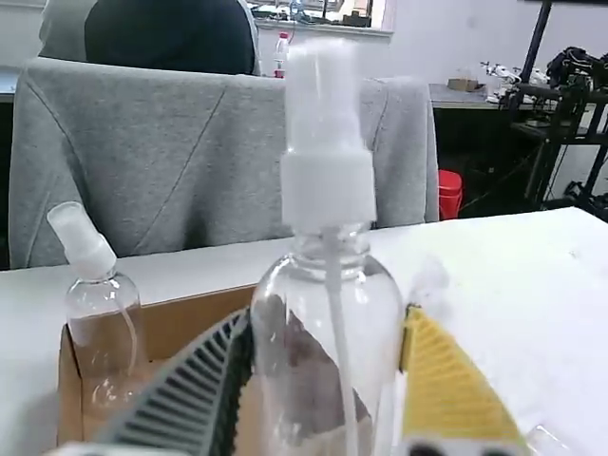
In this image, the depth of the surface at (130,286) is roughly 29.9 centimeters.
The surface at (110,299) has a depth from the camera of 28.5 centimeters.
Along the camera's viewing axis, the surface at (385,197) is 60.7 centimeters out.
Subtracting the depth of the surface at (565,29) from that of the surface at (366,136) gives -217.2 centimeters.
